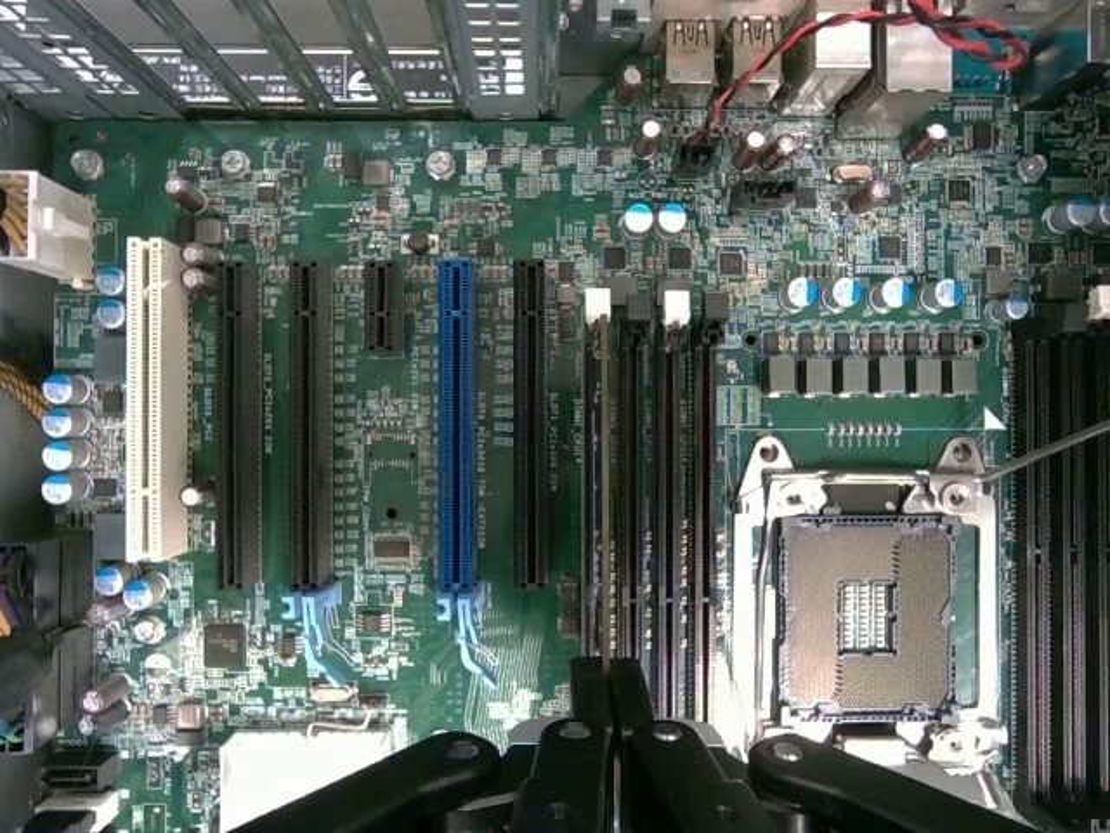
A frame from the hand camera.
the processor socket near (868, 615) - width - 48mm
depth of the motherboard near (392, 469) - 195mm
